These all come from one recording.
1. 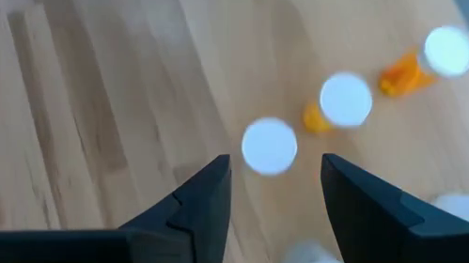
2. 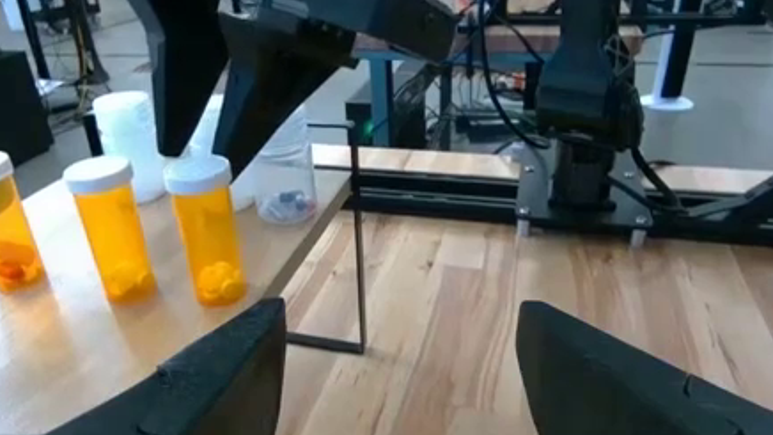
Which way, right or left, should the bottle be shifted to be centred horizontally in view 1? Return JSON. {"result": "left"}
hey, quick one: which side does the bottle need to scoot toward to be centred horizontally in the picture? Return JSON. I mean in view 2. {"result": "right"}
